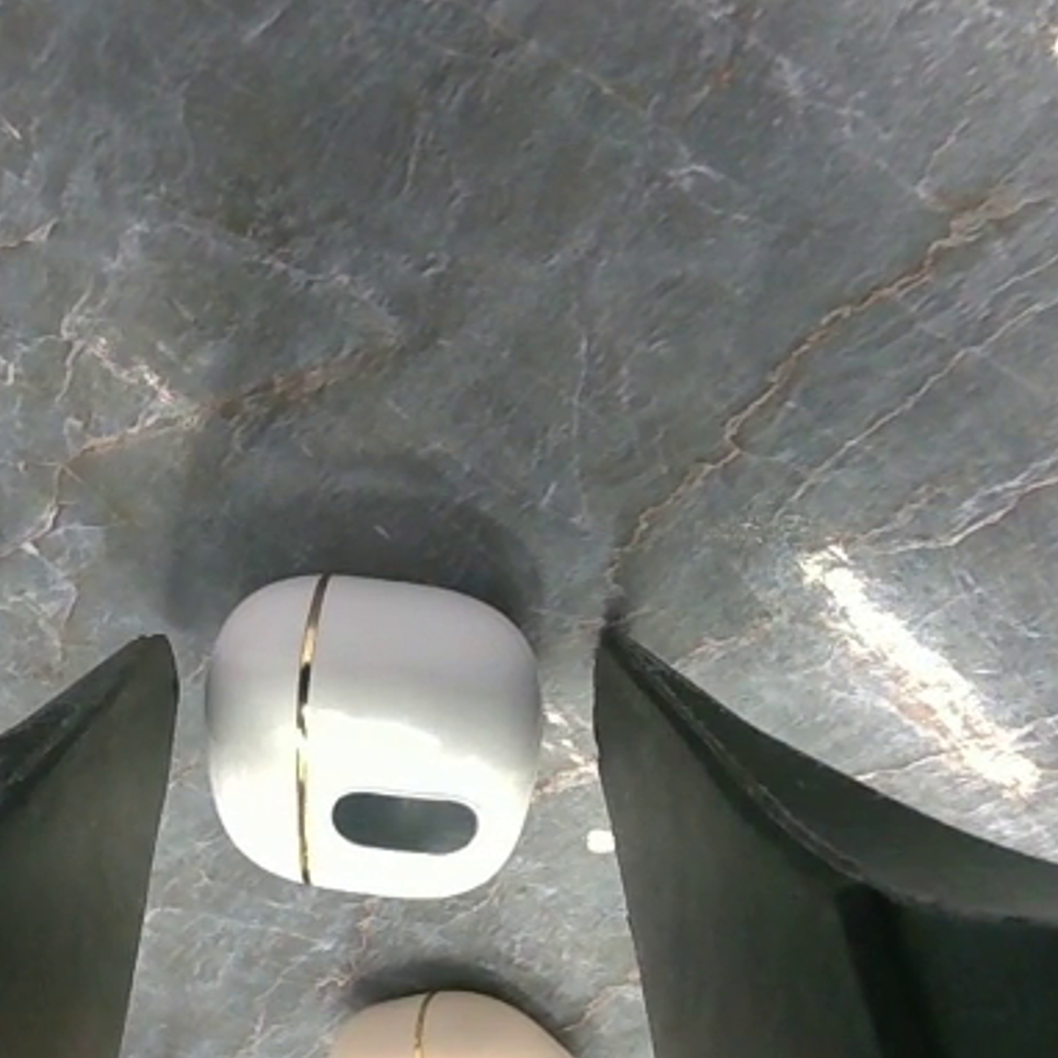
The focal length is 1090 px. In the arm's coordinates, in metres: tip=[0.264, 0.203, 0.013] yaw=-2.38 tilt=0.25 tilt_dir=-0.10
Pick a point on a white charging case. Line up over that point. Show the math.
White charging case: at (369, 704)
Where the gripper would land: (385, 657)
Gap right in the picture ~ 0.002 m
Gap up in the picture ~ 0.009 m (measured in the arm's xy plane; from this camera angle, the point appears below the landing spot)
Picture right, in the arm's axes = (cos(yaw), sin(yaw)) = (cos(-2.38), sin(-2.38)) = (-0.724, -0.690)
Picture up, in the arm's axes = (-sin(yaw), cos(yaw)) = (0.690, -0.724)
Move = gap right * picture right + gap up * picture up = 0.002 * (-0.724, -0.690) + 0.009 * (0.690, -0.724) = (0.005, -0.008) m
Goal = tip + move = (0.264, 0.203) + (0.005, -0.008) = (0.269, 0.195) m
Distance to move = sqrt(0.005**2 + (-0.008)**2) = 0.009 m
Lined up already (within 0.02 m)? 0.009 < 0.02, so yes
